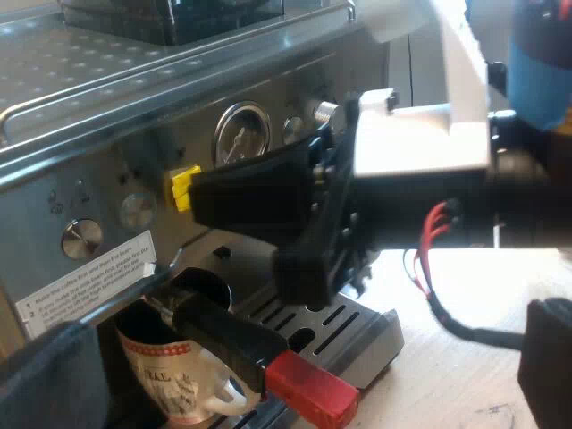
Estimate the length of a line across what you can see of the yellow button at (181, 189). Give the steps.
Actual size ≈ 2.0 cm
Edge pixels: (177, 207), (188, 168)
Apparent size = √((188 - 177)² + (207 - 168)²) = 41 px
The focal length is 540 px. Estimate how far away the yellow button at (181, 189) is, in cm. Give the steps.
Distance = focal length · actual size / apparent size = 540 · 2.0 / 41 = 26.3 cm
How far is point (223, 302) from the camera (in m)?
0.382
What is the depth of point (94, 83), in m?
0.243
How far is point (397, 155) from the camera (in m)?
0.222
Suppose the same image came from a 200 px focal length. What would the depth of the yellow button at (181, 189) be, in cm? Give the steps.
Distance = focal length · actual size / apparent size = 200 · 2.0 / 41 = 9.8 cm
